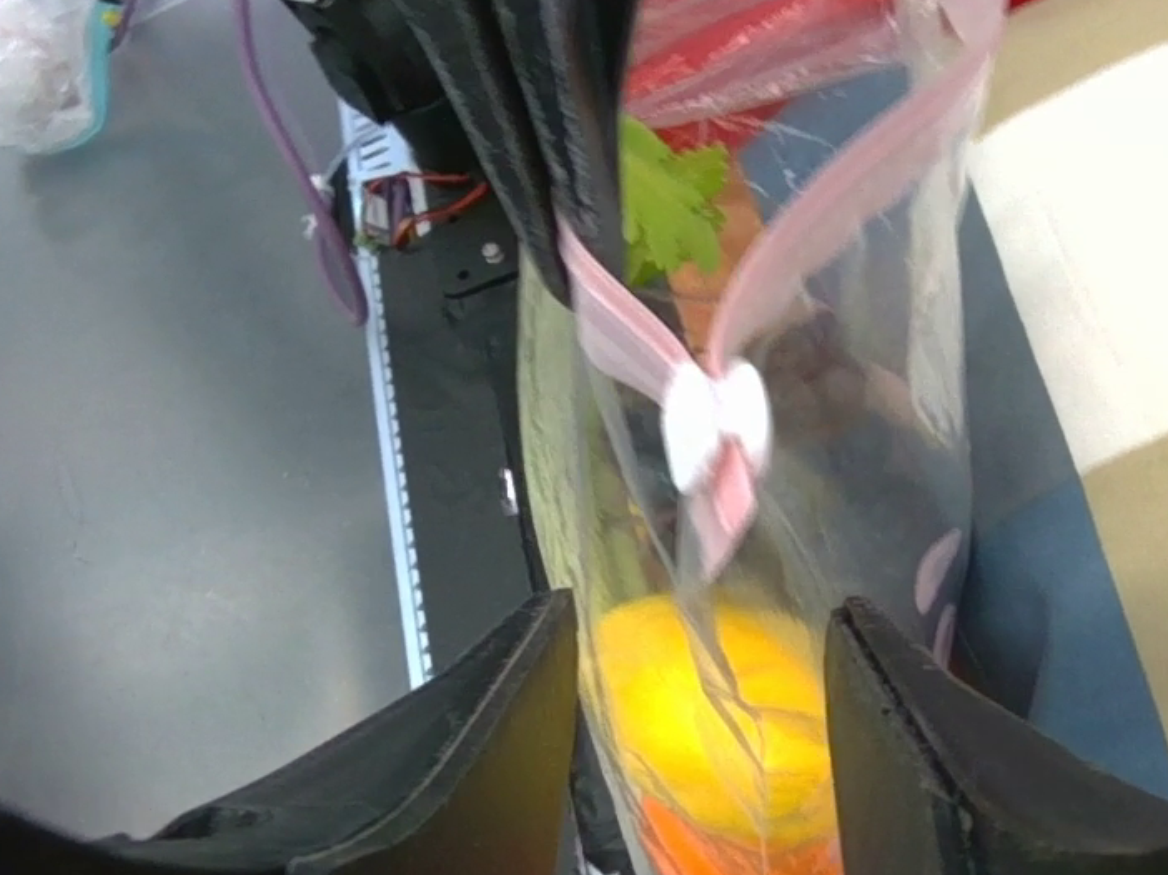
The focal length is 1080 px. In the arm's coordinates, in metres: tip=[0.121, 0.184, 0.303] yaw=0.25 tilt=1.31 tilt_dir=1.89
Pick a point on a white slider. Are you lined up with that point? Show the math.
White slider: at (714, 416)
Where the gripper would land if it went straight down: (899, 847)
Offset right in the image ≈ 0.011 m, ignoring height (the point only appears left of the landing spot because of the viewpoint)
Offset up in the image ≈ 0.017 m
Image right, in the arm's axes = (cos(yaw), sin(yaw)) = (cos(0.25), sin(0.25)) = (0.969, 0.247)
Image up, in the arm's axes = (-sin(yaw), cos(yaw)) = (-0.247, 0.969)
Move = offset right × image right + offset up × image up = 0.011 × (0.969, 0.247) + 0.017 × (-0.247, 0.969) = (0.006, 0.019) m
Target = tip + move = (0.121, 0.184) + (0.006, 0.019) = (0.127, 0.203) m
Length of the move = √(0.006² + 0.019²) = 0.01992 m
Lined up (within 0.02 m)? 0.01992 < 0.02, so yes
